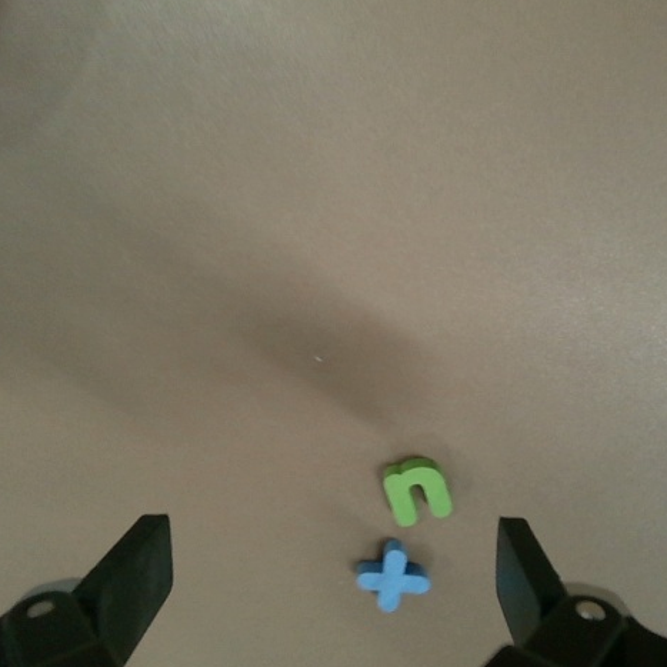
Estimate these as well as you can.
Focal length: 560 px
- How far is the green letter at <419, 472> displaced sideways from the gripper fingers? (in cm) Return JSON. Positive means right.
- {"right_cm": 3.0}
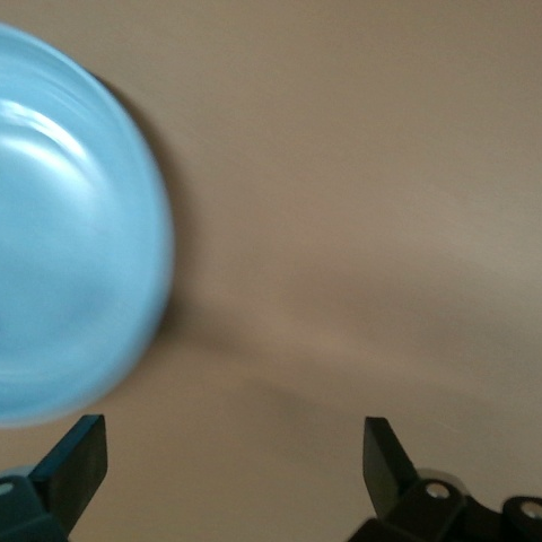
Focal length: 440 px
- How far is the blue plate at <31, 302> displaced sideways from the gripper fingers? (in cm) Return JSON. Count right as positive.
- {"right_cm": -11.6}
